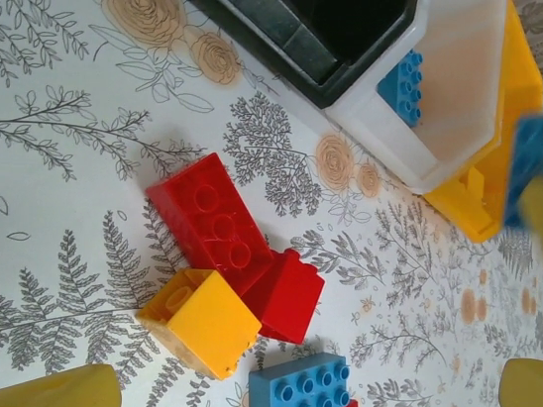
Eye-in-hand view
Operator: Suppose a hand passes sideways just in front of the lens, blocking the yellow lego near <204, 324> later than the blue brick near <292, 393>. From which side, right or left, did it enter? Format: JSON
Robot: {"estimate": "right"}
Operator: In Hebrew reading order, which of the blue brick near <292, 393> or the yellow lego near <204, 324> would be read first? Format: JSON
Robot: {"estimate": "the blue brick"}
